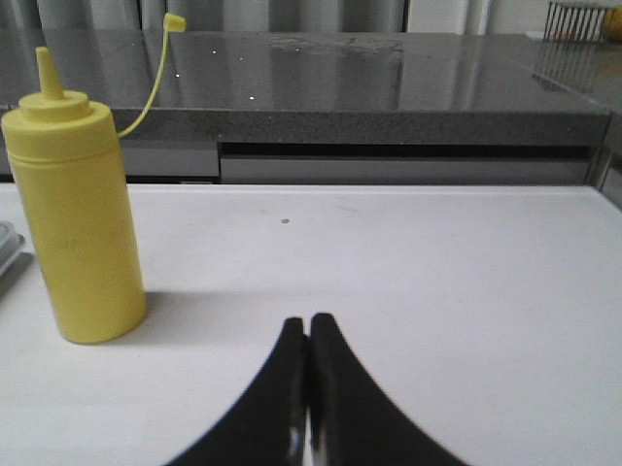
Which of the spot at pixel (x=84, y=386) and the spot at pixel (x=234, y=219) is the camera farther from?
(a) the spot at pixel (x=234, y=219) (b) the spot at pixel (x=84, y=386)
(a)
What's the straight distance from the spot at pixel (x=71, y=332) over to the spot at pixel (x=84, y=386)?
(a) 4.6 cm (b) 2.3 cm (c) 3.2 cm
(a)
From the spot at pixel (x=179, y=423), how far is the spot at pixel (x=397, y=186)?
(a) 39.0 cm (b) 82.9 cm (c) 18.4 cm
(a)
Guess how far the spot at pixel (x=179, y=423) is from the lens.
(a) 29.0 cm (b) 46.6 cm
(a)
